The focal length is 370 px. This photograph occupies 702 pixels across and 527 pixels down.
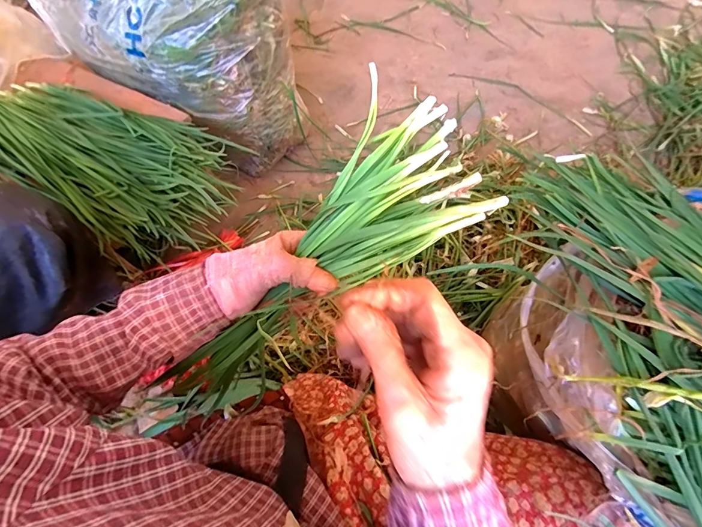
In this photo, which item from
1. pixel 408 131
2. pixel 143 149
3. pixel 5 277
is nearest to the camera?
pixel 408 131

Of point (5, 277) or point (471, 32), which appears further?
point (471, 32)

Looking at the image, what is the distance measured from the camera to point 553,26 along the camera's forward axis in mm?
1303

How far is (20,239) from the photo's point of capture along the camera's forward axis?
443mm

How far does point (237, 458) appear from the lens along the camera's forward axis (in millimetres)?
401

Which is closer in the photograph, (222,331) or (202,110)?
(222,331)

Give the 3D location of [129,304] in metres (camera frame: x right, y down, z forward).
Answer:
(-0.202, 0.037, 0.336)

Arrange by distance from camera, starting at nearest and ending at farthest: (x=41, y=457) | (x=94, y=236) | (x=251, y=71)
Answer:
(x=41, y=457) < (x=94, y=236) < (x=251, y=71)

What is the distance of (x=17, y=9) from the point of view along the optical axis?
2.870 feet

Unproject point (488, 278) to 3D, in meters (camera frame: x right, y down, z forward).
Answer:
(0.292, 0.033, 0.780)

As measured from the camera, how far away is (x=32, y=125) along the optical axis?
2.207ft

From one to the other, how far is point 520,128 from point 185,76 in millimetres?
909

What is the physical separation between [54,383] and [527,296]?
0.518 m

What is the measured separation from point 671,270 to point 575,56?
120.1 centimetres

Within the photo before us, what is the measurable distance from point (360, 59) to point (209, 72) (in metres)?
0.686

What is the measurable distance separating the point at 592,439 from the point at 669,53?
1.483m

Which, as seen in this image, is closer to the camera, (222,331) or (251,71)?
(222,331)

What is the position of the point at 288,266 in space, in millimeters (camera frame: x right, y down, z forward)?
(-57, 3, 335)

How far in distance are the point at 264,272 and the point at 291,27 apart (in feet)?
4.401

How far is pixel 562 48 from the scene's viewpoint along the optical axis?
1250mm

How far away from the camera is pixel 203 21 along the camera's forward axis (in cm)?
67.3

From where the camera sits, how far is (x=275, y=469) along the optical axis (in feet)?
1.260

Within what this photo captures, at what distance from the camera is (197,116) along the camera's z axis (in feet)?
2.738
